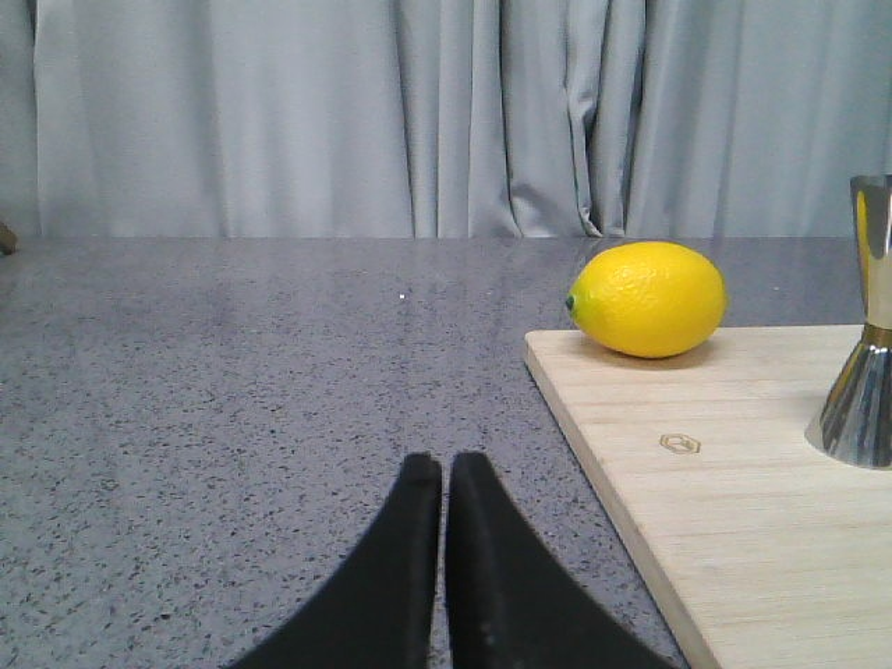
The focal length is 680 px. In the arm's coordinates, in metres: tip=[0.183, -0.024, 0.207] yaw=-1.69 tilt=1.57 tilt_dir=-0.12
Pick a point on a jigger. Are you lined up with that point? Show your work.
Jigger: at (853, 424)
Going straight down, the gripper lands: below the picture
Offset right in the picture ≈ 0.174 m
Offset up in the picture ≈ 0.153 m
Picture right, in the arm's axes = (cos(yaw), sin(yaw)) = (cos(-1.69), sin(-1.69)) = (-0.119, -0.993)
Picture up, in the arm's axes = (-sin(yaw), cos(yaw)) = (0.993, -0.119)
Move = offset right × picture right + offset up × picture up = 0.174 × (-0.119, -0.993) + 0.153 × (0.993, -0.119) = (0.131, -0.191) m
Target = tip + move = (0.183, -0.024) + (0.131, -0.191) = (0.314, -0.215) m
Distance to move = √(0.131² + (-0.191)²) = 0.232 m
Lined up (within 0.02 m)? 0.232 ≥ 0.02, so no
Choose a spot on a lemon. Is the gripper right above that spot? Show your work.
Lemon: at (646, 298)
Going straight down, the gripper lands: below the picture
Offset right in the picture ≈ 0.108 m
Offset up in the picture ≈ 0.234 m
Picture right, in the arm's axes = (cos(yaw), sin(yaw)) = (cos(-1.69), sin(-1.69)) = (-0.119, -0.993)
Picture up, in the arm's axes = (-sin(yaw), cos(yaw)) = (0.993, -0.119)
Move = offset right × picture right + offset up × picture up = 0.108 × (-0.119, -0.993) + 0.234 × (0.993, -0.119) = (0.220, -0.135) m
Target = tip + move = (0.183, -0.024) + (0.220, -0.135) = (0.403, -0.159) m
Distance to move = √(0.220² + (-0.135)²) = 0.258 m
Lined up (within 0.02 m)? 0.258 ≥ 0.02, so no
